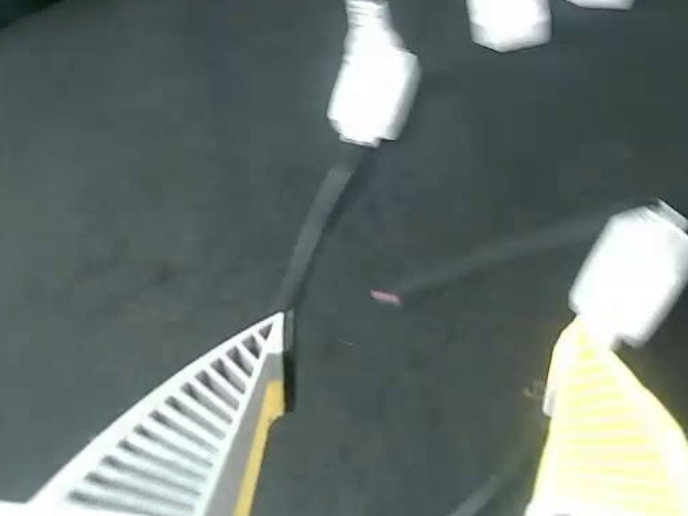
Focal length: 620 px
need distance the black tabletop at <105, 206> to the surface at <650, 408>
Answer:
about 33.2 cm
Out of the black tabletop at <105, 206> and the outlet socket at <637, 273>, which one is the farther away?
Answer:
the black tabletop
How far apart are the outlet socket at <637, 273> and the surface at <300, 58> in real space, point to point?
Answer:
about 21.2 cm
